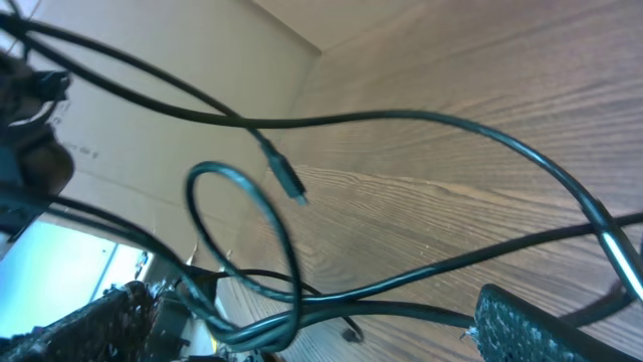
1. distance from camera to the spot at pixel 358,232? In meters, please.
0.523 m.
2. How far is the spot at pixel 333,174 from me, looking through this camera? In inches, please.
26.2 in.
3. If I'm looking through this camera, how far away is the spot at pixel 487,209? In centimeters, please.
35.1 cm.
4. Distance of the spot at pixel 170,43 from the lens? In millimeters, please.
900 mm.
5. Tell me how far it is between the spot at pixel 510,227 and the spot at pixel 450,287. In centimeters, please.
8.9 cm.
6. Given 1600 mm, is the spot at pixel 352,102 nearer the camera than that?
Yes.
